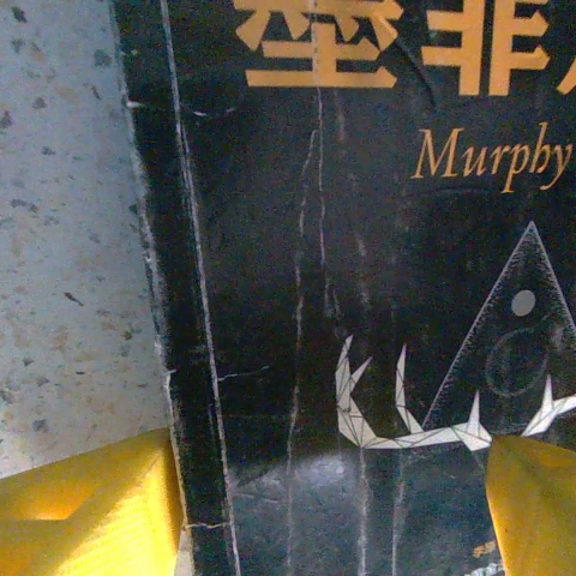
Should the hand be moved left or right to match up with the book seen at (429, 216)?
right
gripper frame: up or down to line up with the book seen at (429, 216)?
up
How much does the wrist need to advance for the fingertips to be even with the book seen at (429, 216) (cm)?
1.4
